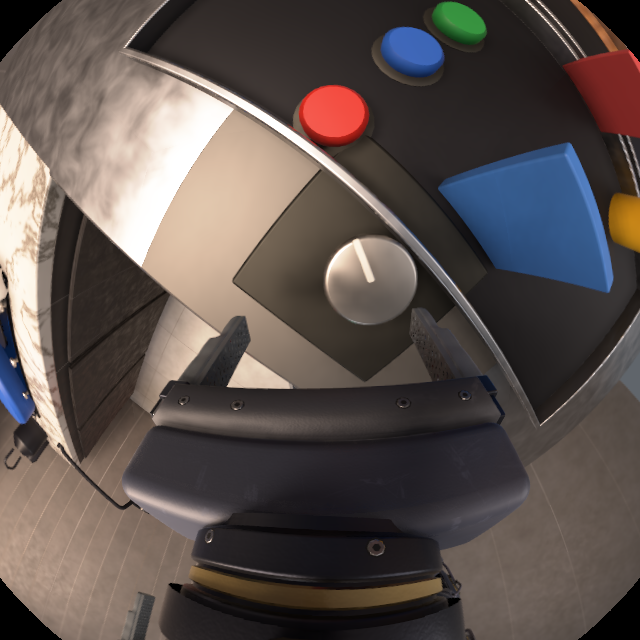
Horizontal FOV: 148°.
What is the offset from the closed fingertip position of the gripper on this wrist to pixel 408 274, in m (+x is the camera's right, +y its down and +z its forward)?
(0.063, -0.038, 0.017)

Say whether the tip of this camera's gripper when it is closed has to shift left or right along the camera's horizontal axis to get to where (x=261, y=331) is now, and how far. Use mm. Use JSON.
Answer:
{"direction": "left", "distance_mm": 66}

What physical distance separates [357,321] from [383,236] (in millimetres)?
72

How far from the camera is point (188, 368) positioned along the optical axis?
11.0cm

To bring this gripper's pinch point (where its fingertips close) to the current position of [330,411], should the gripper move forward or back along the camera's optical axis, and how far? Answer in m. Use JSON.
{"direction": "back", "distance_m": 0.096}

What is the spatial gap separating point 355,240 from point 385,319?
0.071 meters

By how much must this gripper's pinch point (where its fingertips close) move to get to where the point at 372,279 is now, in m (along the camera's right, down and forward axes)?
(0.033, -0.033, 0.016)

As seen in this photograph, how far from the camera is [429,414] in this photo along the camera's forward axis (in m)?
0.062

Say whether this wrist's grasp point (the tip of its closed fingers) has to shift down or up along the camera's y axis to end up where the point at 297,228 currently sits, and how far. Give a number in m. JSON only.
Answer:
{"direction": "up", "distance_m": 0.079}

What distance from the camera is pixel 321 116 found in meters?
0.135

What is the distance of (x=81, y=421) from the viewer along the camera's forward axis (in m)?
0.711

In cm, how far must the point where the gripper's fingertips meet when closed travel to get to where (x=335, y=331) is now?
7.6

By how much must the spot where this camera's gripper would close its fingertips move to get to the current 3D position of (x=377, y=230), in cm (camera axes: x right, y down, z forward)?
(4.2, -7.8, 3.0)

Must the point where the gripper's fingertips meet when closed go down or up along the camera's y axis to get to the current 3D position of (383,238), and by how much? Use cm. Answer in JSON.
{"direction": "up", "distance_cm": 6.3}

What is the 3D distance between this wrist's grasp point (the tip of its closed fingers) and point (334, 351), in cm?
9.1

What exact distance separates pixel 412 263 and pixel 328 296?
0.071m

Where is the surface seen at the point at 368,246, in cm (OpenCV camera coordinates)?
(3.5, -5.4, 17.3)

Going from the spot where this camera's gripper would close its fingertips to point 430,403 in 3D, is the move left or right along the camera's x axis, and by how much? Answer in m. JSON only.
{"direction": "right", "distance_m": 0.027}

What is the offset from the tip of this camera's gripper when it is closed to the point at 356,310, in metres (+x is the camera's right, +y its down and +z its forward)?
(0.024, -0.011, 0.034)

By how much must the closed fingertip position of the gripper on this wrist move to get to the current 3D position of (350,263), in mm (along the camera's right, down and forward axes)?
(17, -45, 16)
